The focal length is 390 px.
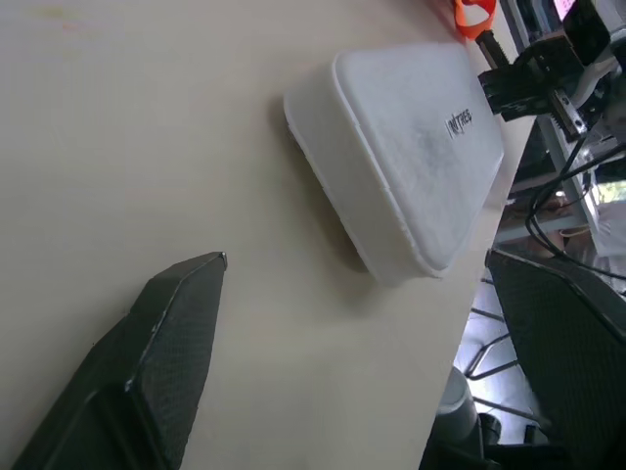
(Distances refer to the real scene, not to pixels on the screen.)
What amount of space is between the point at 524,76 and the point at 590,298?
0.895ft

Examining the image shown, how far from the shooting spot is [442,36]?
12.06 inches

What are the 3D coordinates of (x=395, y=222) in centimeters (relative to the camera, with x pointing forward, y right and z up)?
(12.9, 2.8, 0.5)

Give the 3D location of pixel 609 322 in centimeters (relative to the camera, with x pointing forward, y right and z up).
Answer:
(6.2, 4.8, -1.4)

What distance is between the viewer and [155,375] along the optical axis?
60mm

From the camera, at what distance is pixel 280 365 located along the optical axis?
11.3 centimetres

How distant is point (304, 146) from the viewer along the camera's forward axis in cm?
13.5

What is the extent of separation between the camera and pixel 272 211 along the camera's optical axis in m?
0.135

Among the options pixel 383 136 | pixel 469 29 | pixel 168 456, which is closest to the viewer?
pixel 168 456

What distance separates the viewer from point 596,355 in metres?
0.063

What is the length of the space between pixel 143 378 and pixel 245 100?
109 millimetres

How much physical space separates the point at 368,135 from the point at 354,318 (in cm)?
6.8

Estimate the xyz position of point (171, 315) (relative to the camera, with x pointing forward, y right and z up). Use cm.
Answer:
(6.7, -2.4, -1.4)

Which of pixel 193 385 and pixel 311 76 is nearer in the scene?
pixel 193 385

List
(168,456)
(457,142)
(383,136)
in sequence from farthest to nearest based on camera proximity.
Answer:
(457,142) → (383,136) → (168,456)

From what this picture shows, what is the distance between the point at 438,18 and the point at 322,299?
0.286 m

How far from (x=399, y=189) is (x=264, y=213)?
0.151 ft

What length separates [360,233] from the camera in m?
0.137

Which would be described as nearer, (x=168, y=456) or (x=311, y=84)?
(x=168, y=456)

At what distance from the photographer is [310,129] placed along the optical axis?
13.2cm

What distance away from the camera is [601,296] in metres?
0.068

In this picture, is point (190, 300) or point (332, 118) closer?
point (190, 300)
